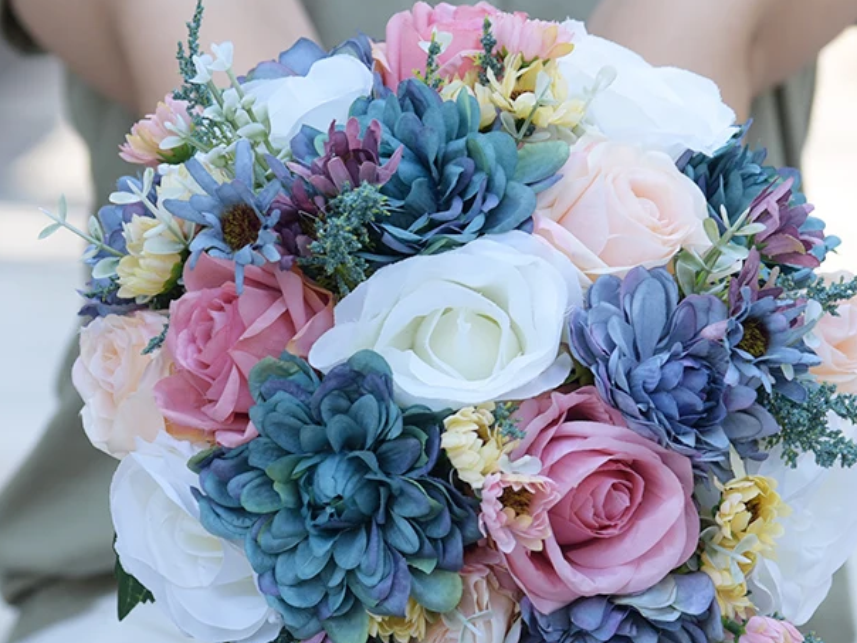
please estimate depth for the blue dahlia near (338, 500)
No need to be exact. Somewhere near 68 centimetres.
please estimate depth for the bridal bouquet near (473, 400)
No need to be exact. Somewhere near 68 centimetres.
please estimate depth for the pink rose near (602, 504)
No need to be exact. Somewhere near 69 centimetres.
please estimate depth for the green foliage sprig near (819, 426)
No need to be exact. Somewhere near 71 centimetres.
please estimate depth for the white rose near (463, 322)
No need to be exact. Somewhere near 69 centimetres.
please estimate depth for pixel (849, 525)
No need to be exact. Somewhere near 75 centimetres.
